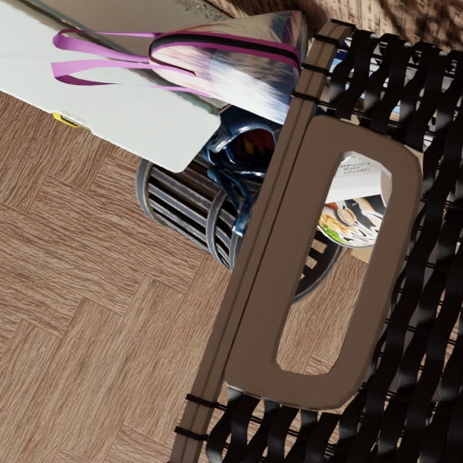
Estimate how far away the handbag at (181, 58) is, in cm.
51.9
